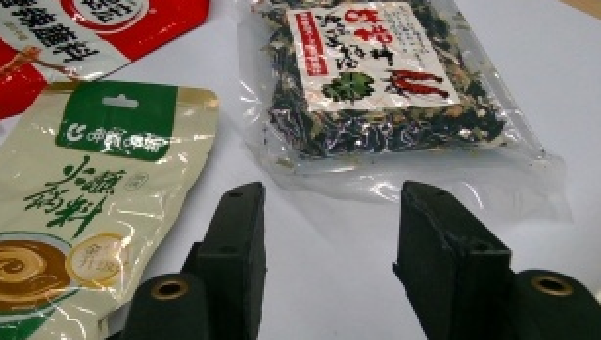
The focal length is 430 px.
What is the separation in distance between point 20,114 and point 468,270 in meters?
0.31

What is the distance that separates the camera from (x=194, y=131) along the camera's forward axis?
261mm

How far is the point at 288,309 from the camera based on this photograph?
203mm

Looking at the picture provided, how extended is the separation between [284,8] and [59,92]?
6.86 inches

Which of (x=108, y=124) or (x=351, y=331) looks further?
(x=108, y=124)

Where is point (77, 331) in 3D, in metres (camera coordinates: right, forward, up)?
(-0.098, 0.183, -0.071)

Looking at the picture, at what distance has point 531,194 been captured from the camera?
24.7 centimetres

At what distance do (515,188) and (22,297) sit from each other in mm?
261

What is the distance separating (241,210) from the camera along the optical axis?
0.297ft

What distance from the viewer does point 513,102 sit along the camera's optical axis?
0.921 ft

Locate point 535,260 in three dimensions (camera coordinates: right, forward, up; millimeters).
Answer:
(123, 222, -48)

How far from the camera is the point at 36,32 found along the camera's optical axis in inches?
12.67

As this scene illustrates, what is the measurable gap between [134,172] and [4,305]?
3.70 inches

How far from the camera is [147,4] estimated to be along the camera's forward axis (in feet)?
1.17

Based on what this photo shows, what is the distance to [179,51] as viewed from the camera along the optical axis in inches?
12.76

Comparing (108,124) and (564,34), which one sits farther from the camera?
(564,34)

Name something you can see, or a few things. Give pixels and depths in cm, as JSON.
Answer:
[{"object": "green-and-cream pouch", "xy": [49, 223], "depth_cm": 21.3}]

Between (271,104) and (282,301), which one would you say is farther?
(271,104)
